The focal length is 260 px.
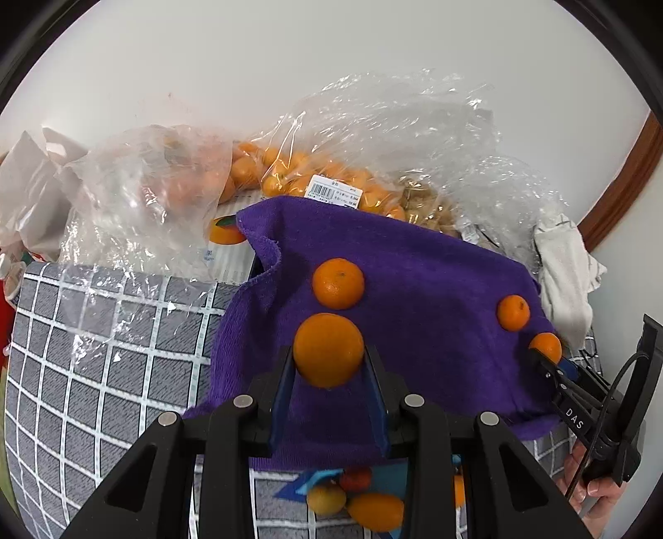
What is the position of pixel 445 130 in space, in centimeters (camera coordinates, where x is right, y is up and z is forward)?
(15.1, 20.2, 25.6)

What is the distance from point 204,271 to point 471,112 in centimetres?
37.9

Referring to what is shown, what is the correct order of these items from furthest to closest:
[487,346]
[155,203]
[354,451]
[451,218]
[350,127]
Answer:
1. [451,218]
2. [350,127]
3. [487,346]
4. [155,203]
5. [354,451]

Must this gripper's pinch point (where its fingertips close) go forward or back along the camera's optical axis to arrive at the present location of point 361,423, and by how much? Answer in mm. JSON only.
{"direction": "forward", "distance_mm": 35}

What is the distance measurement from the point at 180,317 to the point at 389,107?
0.983ft

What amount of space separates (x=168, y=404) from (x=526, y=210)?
19.87 inches

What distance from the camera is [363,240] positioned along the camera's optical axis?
0.241m

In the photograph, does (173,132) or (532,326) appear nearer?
(173,132)

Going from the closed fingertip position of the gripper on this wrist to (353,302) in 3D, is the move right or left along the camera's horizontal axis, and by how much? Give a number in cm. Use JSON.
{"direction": "right", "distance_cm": 2.0}

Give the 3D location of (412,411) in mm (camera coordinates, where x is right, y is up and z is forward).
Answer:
(27, -39, 71)

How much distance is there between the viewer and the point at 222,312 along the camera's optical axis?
0.600ft

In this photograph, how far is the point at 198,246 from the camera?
8.01 inches

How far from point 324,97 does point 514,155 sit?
326 millimetres

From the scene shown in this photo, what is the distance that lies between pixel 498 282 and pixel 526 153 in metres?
0.253

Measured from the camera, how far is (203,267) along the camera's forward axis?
0.663 ft

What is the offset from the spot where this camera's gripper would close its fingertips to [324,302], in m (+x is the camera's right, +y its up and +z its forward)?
(-0.002, 0.024, 0.066)

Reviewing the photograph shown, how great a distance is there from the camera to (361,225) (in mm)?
235

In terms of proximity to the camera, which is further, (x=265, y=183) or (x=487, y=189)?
(x=487, y=189)

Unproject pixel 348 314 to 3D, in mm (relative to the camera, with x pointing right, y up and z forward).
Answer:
(17, -22, 210)

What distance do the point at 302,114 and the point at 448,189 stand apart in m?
0.198

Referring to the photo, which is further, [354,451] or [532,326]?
[532,326]

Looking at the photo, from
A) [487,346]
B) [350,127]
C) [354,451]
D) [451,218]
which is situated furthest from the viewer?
[451,218]

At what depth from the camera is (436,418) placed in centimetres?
6.7

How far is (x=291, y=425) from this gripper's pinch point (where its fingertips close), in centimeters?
6.6

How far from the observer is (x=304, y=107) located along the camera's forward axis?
0.736ft

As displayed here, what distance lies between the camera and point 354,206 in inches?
10.01

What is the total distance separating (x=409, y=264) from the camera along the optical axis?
255mm
